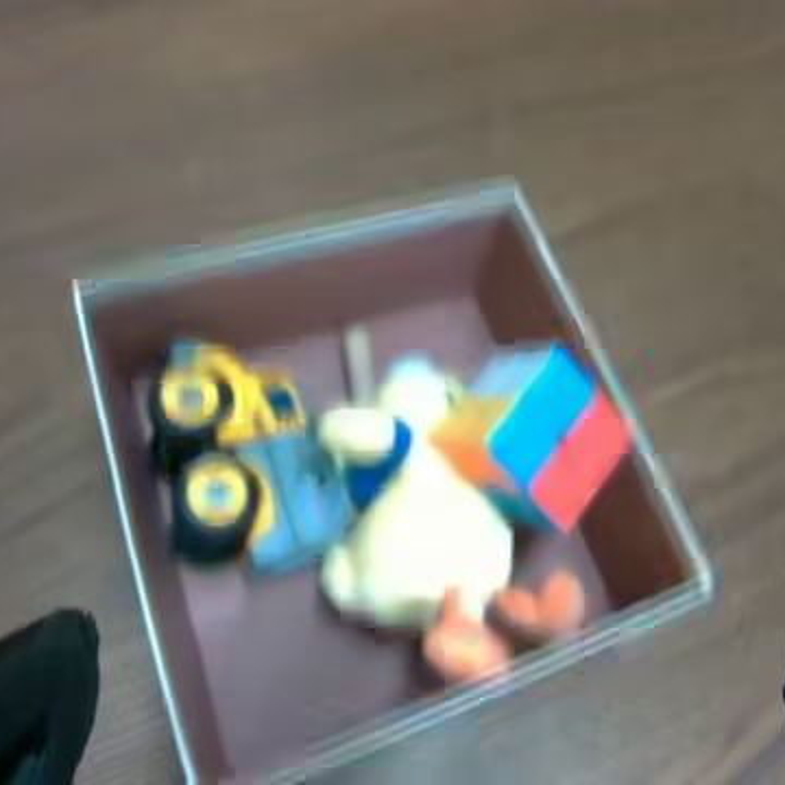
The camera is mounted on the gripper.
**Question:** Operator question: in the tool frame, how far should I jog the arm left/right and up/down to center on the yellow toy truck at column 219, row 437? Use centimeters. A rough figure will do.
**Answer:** Left: 9 cm, then down: 7 cm.

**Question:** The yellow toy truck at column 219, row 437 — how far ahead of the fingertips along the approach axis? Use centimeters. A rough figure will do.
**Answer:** 18 cm.

